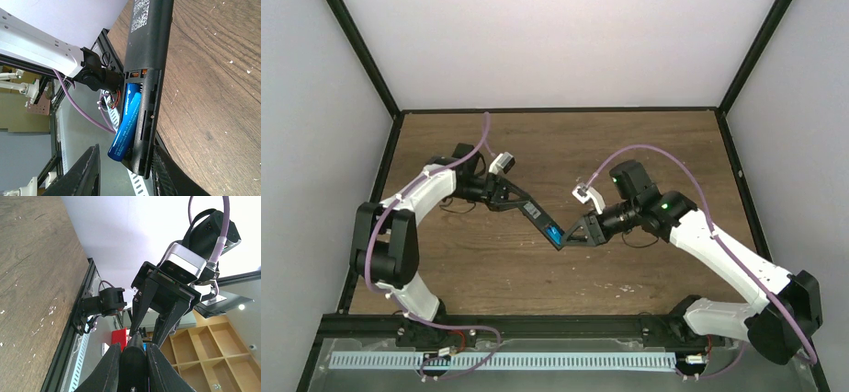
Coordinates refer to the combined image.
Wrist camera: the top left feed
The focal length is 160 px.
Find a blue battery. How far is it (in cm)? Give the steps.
Pixel: (127, 122)
Edge pixels: (113, 159), (141, 96)
Span in pixels = √((141 − 113)² + (159 − 96)²) = 69 px
Actual span ≈ 4.2 cm
Distance = focal length × actual span ÷ span in pixels = 160 × 4.2 ÷ 69 = 9.7 cm
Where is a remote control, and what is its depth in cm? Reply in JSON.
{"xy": [149, 37], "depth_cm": 9.2}
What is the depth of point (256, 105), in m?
0.233
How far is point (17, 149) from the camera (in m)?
3.034
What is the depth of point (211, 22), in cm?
31.2
